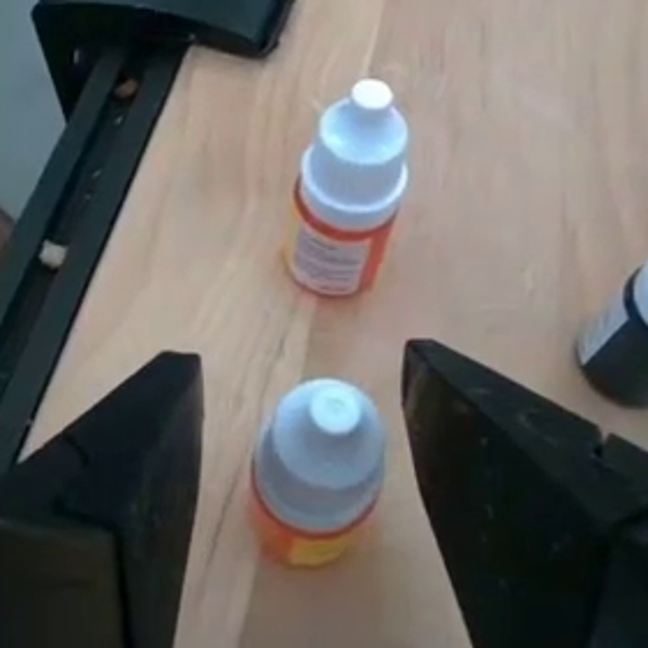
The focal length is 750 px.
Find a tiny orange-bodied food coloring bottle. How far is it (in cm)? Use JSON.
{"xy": [355, 170], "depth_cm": 11.7}
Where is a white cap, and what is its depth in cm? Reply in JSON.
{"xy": [318, 452], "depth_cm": 9.3}
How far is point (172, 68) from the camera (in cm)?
18.0
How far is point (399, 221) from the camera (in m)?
0.157
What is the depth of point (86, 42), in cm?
18.8
